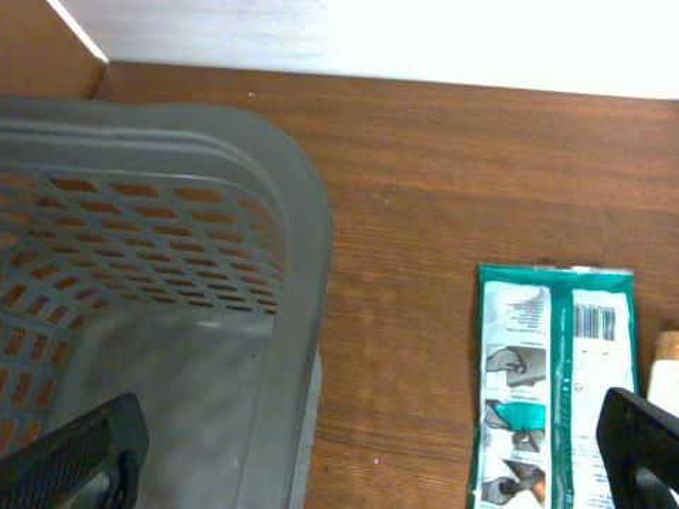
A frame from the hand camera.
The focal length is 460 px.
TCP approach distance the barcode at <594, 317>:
280 mm
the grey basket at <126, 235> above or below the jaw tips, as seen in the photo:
above
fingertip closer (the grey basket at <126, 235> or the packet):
the grey basket
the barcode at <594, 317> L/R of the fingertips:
right
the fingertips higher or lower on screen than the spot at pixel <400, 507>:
higher
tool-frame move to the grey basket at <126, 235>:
left by 160 mm, down by 46 mm, forward by 200 mm
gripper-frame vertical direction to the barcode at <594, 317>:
down
